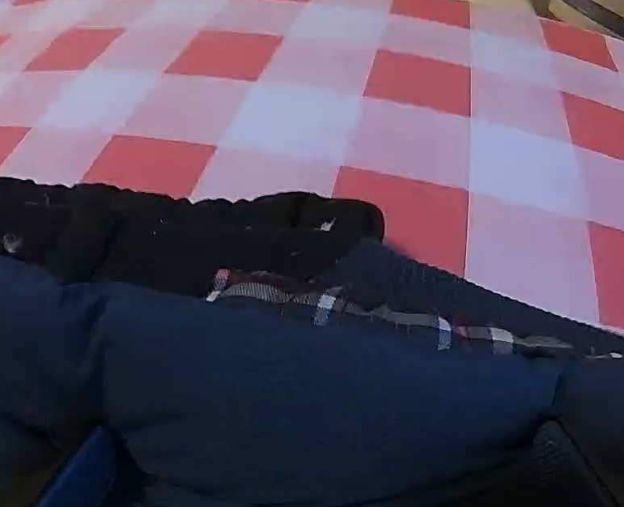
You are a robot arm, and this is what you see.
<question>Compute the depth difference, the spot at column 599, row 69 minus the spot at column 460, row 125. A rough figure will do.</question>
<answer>56 mm</answer>
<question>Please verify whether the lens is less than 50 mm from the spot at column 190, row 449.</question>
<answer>no</answer>
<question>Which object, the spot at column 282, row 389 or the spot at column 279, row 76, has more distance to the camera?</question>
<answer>the spot at column 279, row 76</answer>
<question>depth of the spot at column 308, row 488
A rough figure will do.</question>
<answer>102 mm</answer>
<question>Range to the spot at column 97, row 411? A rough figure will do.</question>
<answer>104 mm</answer>
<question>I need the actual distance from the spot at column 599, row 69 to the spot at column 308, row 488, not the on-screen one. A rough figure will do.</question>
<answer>337 mm</answer>
